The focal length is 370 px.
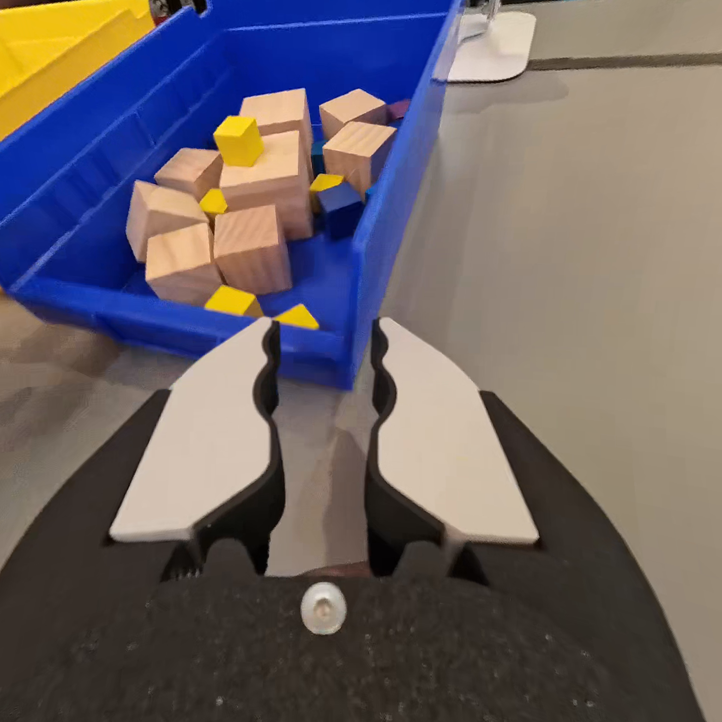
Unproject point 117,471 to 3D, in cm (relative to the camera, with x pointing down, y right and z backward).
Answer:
(2.1, -4.7, -6.8)

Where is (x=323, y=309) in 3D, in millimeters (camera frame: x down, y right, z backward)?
(-33, -25, -230)

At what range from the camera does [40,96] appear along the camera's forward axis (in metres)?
0.238

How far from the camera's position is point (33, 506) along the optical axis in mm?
176

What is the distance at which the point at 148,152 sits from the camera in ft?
0.835

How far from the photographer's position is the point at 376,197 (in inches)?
5.33

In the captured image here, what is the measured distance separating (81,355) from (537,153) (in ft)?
1.188

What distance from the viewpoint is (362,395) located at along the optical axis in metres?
0.199

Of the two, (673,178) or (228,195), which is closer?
(228,195)

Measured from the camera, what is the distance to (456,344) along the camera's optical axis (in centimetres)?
21.3

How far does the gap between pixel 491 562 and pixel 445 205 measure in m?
0.263

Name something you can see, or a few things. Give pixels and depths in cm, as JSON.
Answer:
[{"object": "grey table", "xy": [604, 291], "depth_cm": 22.4}]

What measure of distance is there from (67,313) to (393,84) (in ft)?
0.996

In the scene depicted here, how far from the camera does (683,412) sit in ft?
0.607

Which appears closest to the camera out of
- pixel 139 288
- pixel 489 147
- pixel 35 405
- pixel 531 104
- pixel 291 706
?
pixel 291 706

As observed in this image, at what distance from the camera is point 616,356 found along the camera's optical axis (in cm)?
20.2

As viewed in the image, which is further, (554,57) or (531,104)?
(554,57)

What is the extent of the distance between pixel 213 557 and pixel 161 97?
1.068 feet
